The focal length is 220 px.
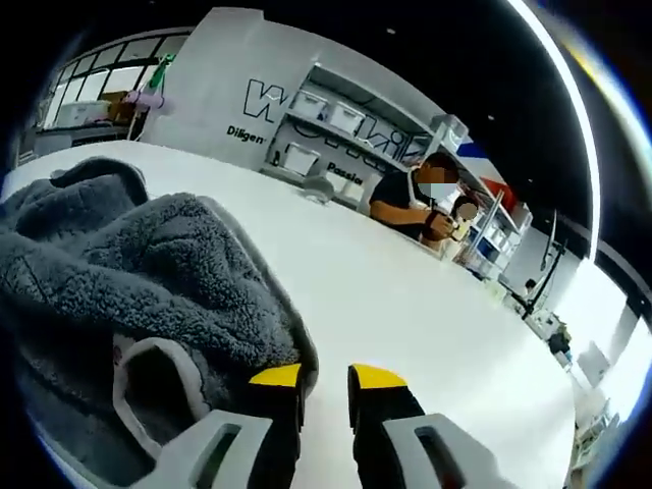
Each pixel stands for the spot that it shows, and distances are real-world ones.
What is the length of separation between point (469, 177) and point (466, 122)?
0.925 m

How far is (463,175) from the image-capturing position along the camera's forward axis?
8.107 ft

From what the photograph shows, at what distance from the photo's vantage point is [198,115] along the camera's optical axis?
5.495 ft

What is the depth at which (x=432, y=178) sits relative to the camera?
95.6 cm

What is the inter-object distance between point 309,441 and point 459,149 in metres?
3.831

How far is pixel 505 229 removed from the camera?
3.197 metres

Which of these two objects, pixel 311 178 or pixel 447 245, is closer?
pixel 311 178

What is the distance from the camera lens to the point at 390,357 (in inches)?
7.41

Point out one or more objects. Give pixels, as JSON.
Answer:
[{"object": "towel", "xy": [122, 275]}]

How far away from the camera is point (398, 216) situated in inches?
39.17

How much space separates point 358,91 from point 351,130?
0.547 m

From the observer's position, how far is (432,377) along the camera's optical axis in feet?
0.590

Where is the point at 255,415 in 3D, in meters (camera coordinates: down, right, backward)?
(0.054, -0.025, -0.059)

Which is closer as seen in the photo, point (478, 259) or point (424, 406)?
point (424, 406)

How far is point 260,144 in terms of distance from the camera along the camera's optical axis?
210.3 cm

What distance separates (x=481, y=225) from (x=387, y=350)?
342.6 centimetres

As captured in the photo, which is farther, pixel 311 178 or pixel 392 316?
pixel 311 178

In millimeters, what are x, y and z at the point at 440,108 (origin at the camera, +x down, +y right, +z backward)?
(-2248, 1660, -2211)
